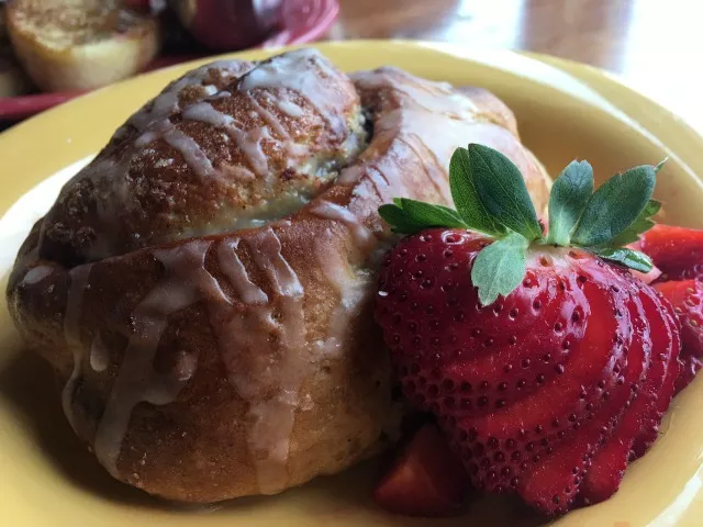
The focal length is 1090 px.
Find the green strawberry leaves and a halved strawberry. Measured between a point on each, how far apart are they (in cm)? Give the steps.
Green strawberry leaves: pixel (517, 216), depth ~ 16.7 cm
Halved strawberry: pixel (531, 326), depth ~ 16.1 cm
Offset across the image ~ 1.7 cm
Depth offset = 16.7 - 16.1 = 0.6 cm
Total distance = sqrt(offset across the image**2 + depth offset**2) = sqrt(1.7**2 + 0.6**2) = 1.8 cm
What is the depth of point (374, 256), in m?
0.18
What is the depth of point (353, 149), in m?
0.19
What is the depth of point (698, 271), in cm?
19.9
